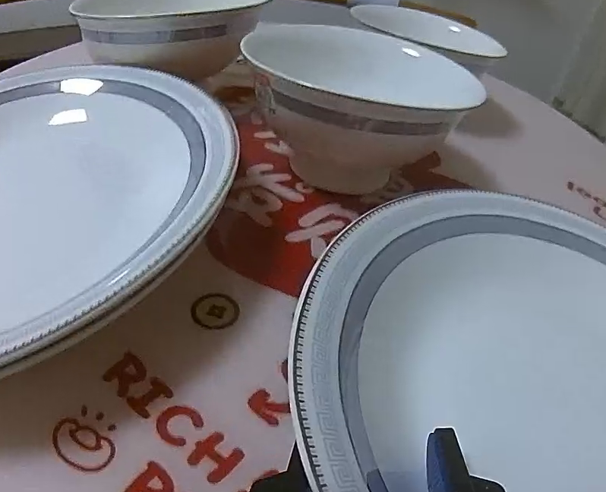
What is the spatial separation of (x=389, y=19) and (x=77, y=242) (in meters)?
0.327

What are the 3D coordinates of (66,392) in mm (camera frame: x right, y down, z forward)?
(-83, 46, 146)

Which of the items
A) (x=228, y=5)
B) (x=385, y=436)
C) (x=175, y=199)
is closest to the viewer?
(x=385, y=436)

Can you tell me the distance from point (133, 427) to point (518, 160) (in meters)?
0.325

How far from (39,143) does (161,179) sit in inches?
3.66

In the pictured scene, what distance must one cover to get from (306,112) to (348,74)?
0.286ft

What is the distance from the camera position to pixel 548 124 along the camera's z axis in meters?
0.414

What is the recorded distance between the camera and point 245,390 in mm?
158

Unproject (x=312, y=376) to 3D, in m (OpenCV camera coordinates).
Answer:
(0.002, 0.036, 0.128)

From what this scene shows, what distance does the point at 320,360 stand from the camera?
13.3 cm

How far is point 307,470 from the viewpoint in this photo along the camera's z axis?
9.8cm

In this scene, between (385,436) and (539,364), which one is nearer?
(385,436)

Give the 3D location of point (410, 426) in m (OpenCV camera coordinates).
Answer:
(0.033, 0.056, 0.138)

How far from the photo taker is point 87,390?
0.486 ft

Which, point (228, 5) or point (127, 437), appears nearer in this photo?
point (127, 437)

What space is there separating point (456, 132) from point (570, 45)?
1520mm

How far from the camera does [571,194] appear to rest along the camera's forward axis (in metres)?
0.318

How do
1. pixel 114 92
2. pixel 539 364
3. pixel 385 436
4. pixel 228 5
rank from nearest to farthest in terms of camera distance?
pixel 385 436 < pixel 539 364 < pixel 114 92 < pixel 228 5

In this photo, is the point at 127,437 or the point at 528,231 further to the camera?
the point at 528,231

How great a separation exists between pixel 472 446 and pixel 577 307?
8.4cm

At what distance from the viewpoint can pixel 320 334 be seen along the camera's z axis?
5.55 inches

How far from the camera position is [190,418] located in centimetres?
14.7

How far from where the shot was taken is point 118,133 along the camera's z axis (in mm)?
239
